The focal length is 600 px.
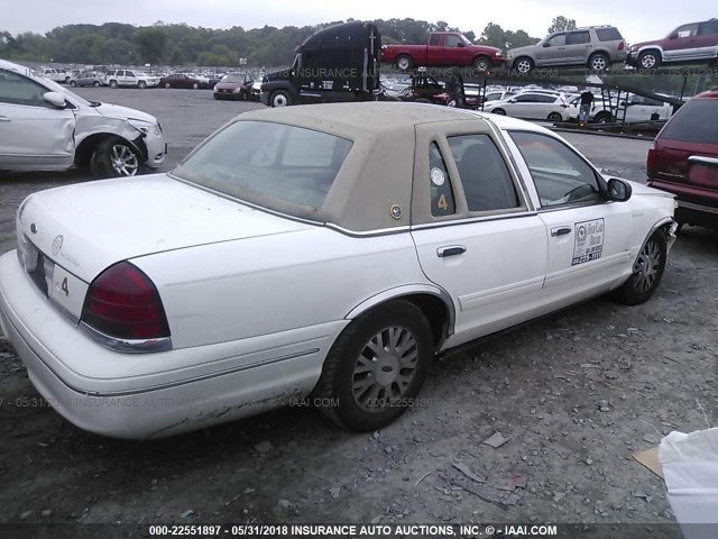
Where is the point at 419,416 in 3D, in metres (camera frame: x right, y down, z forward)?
(0.32, 0.78, 3.20)

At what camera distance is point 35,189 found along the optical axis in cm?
779

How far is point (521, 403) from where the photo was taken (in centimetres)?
338

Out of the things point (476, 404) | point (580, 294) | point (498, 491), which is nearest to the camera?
point (498, 491)

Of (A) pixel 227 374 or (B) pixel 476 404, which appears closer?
(A) pixel 227 374

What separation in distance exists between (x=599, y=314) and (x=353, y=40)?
14449 mm

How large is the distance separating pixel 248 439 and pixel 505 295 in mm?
1620

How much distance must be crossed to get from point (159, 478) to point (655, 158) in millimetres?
6053

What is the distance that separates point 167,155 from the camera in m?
11.0

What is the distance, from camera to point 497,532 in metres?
2.42

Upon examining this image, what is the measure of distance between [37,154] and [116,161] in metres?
0.96

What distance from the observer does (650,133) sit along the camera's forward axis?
1973cm

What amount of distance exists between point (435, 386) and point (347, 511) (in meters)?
1.20

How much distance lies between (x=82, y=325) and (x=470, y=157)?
7.20 feet

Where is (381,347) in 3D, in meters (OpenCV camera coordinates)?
(0.11, 0.38, 2.90)

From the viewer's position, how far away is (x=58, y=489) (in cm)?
249

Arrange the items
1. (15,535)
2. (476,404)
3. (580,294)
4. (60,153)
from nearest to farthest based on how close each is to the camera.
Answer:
1. (15,535)
2. (476,404)
3. (580,294)
4. (60,153)

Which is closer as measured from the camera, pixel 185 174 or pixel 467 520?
pixel 467 520

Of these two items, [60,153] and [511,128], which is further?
[60,153]

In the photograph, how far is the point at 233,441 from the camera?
2889 mm

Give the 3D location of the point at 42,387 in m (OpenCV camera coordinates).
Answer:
(-1.32, 0.49, 2.49)

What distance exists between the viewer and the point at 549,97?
24.7m

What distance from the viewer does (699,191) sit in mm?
6109
